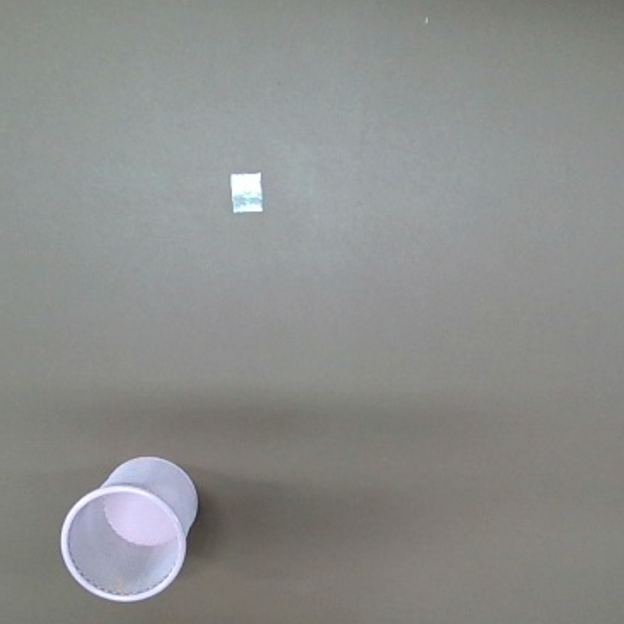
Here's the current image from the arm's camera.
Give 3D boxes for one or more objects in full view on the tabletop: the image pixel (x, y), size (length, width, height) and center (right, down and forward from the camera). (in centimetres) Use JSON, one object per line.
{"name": "white cup", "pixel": [127, 539], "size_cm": [9.5, 9.1, 9.4], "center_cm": [-14.3, 16.9, 51.8]}

